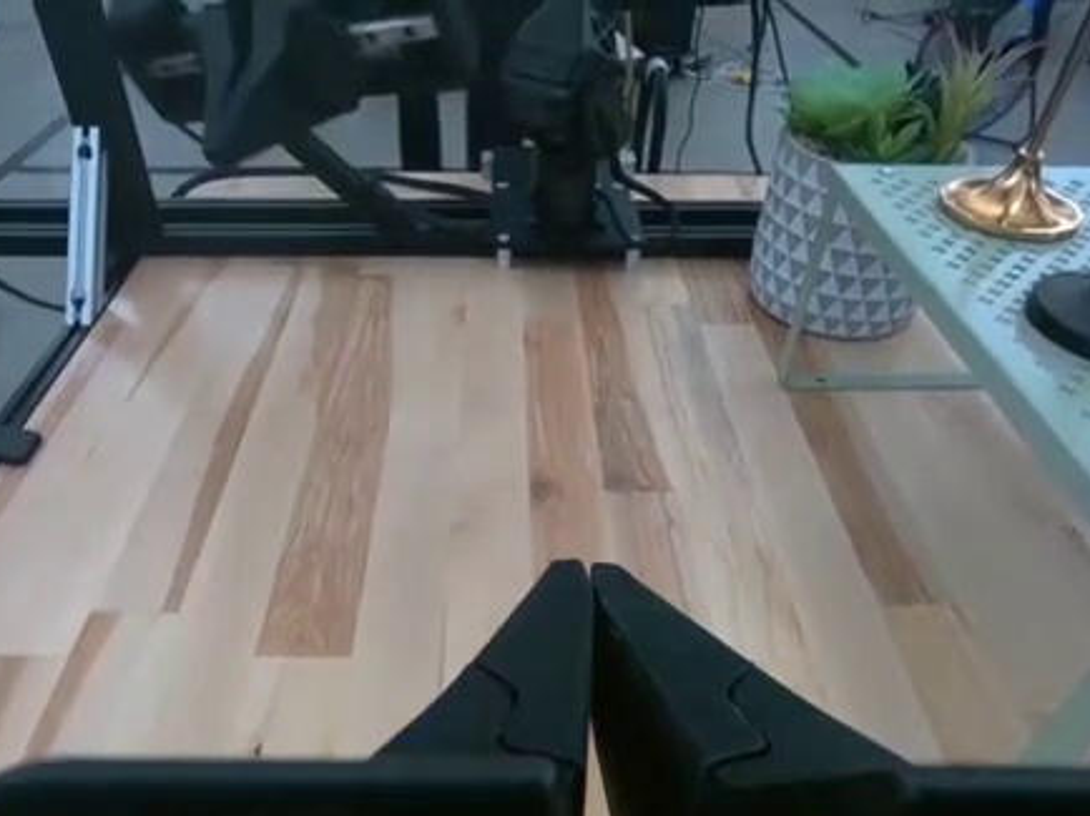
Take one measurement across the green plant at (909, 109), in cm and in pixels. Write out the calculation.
True span ~ 12.7 cm
Edges: (789, 120), (991, 103)
Span in the image = sqrt((991 - 789)**2 + (120 - 103)**2) = 203 px
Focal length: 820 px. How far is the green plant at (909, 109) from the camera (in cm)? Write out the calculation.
Depth = focal length * true span / span in the image = 820 * 12.7 / 203 = 51.3 cm
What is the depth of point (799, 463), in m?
0.494
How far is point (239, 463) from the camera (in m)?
0.485
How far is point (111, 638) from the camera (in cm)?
38.7
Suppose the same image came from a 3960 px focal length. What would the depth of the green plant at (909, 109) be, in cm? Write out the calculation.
Depth = focal length * true span / span in the image = 3960 * 12.7 / 203 = 247.7 cm
